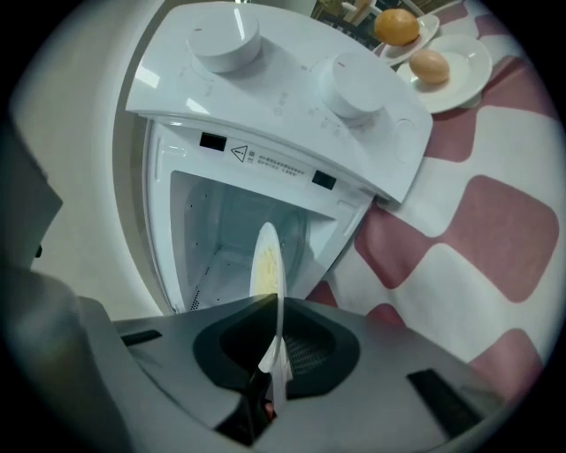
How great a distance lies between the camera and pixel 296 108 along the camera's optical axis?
0.199 feet

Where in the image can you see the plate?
(264,259)

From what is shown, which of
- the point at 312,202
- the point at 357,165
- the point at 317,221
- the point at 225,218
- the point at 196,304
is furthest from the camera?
the point at 225,218

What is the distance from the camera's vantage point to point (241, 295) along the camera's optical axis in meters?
0.327

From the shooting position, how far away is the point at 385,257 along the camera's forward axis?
0.382 ft

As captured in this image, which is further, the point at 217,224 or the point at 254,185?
the point at 217,224

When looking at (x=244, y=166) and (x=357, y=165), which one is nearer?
(x=357, y=165)

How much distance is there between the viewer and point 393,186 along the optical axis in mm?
93

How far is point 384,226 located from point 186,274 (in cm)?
29.8

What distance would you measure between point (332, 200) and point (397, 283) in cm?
10.5

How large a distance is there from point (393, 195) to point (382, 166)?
3.1 cm

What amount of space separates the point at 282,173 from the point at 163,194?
0.382ft

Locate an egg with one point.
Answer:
(429, 55)

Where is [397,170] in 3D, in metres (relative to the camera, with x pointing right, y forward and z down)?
(0.097, 0.086, -0.046)

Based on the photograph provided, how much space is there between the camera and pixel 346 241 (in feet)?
0.521

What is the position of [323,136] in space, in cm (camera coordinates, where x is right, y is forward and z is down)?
(2.5, 7.1, -5.5)

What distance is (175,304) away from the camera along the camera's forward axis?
0.190 meters

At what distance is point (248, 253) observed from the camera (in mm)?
455

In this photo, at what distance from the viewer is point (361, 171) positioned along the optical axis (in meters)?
0.085
